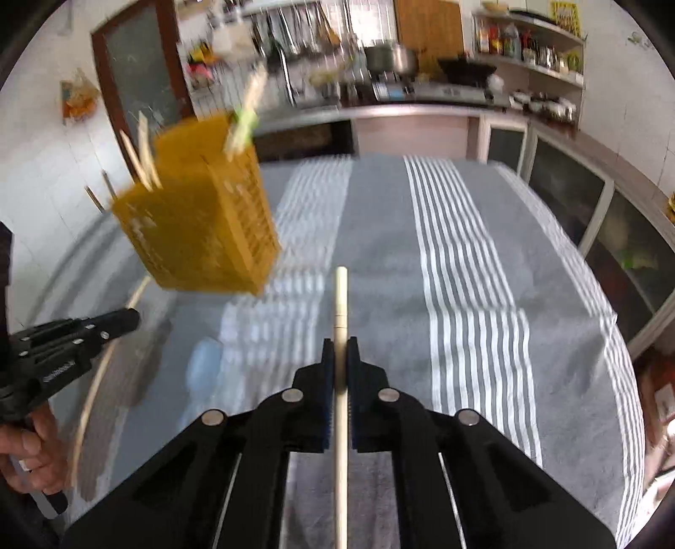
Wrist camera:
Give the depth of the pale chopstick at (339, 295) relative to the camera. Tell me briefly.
Measured from the camera, the pale chopstick at (339, 295) is 0.135 meters away.
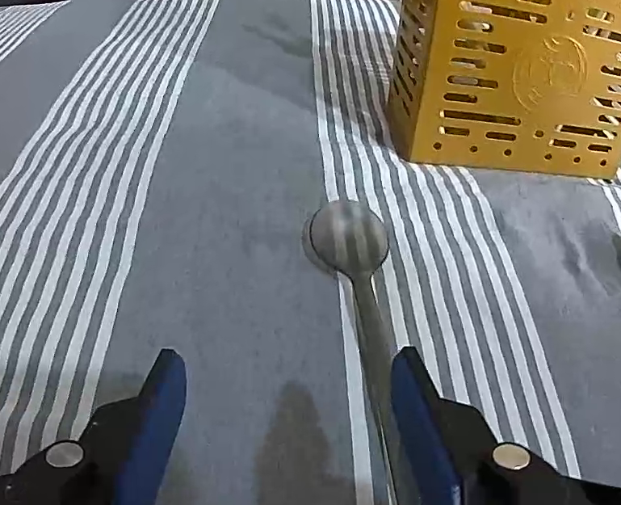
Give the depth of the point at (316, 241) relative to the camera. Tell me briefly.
Measured from the camera, the point at (316, 241) is 0.221 meters away.
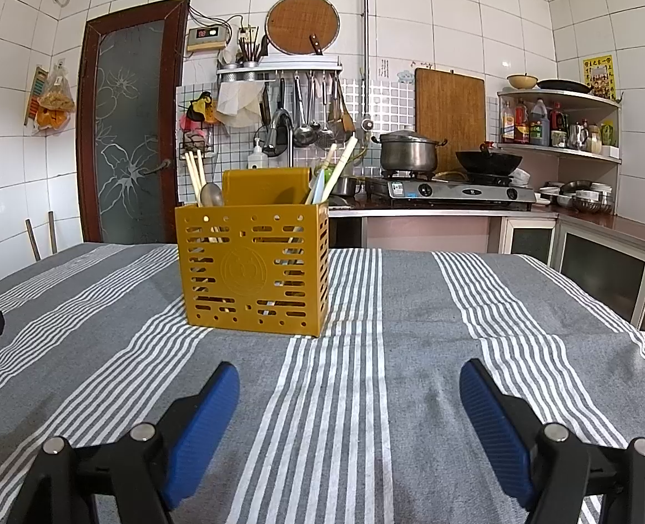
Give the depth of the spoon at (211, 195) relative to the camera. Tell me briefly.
Measured from the camera, the spoon at (211, 195) is 0.384 meters away.
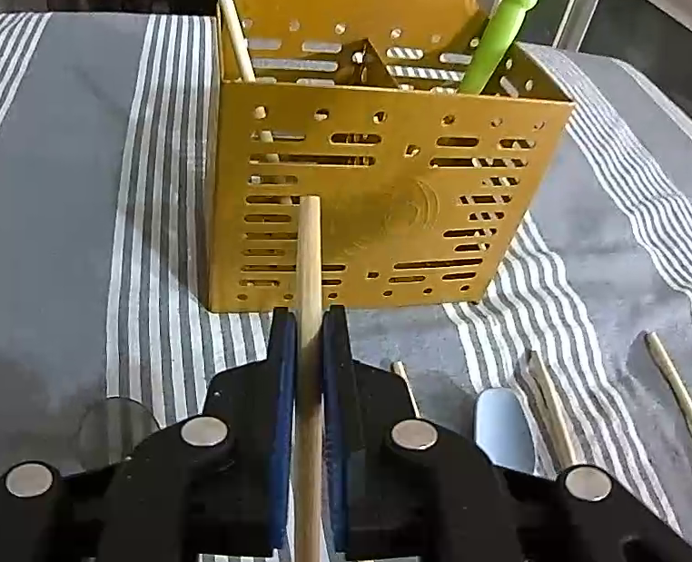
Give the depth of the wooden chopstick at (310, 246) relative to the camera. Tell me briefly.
Measured from the camera, the wooden chopstick at (310, 246) is 0.138 meters away.
